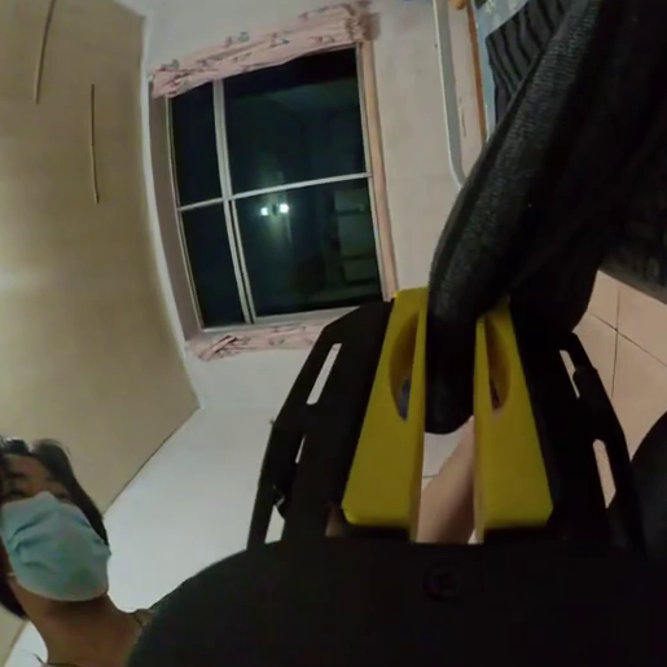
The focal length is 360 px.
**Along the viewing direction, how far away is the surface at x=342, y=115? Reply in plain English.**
The surface at x=342, y=115 sits 303.4cm from the camera.

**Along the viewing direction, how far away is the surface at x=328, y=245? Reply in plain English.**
The surface at x=328, y=245 sits 355.2cm from the camera.

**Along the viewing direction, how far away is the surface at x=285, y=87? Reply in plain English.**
The surface at x=285, y=87 sits 304.6cm from the camera.

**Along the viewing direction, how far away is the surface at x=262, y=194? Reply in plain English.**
The surface at x=262, y=194 sits 352.6cm from the camera.

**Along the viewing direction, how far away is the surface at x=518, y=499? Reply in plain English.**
The surface at x=518, y=499 sits 5.8cm from the camera.

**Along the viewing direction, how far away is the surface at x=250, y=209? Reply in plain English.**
The surface at x=250, y=209 sits 360.9cm from the camera.

